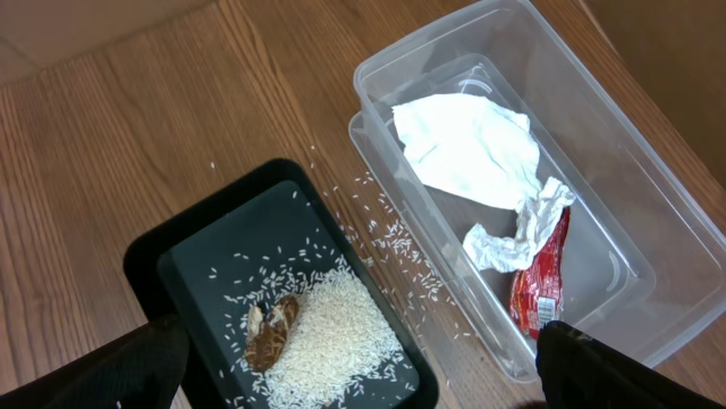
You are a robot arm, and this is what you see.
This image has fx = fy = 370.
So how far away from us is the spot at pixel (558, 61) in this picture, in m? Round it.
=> I'd estimate 0.35 metres.
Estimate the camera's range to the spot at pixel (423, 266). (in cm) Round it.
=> It's roughly 38 centimetres from the lens.
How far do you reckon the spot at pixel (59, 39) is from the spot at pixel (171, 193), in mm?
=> roughly 216 millimetres
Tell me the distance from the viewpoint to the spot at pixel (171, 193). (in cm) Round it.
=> About 39 centimetres.
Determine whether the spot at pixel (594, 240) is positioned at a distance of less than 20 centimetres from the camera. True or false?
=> false
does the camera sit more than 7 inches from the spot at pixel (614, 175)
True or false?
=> true
